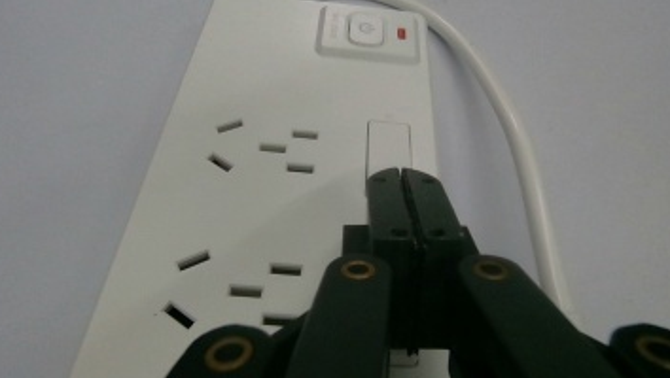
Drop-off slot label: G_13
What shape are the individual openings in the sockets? They are narrow rectangular slots.
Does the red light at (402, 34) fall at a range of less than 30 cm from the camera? yes
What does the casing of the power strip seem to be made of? White plastic
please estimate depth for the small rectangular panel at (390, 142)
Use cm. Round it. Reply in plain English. Around 13 cm.
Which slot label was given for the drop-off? G_13
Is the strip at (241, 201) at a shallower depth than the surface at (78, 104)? yes
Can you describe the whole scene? A white power strip with several socket openings lies on a plain pale surface, with its white cable curving down the right side. A switch and a small red indicator are at its far end. A dark gripper reaches in from the bottom, partly covering the strip.
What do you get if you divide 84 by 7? Dividing 84 by 7 gives 12.
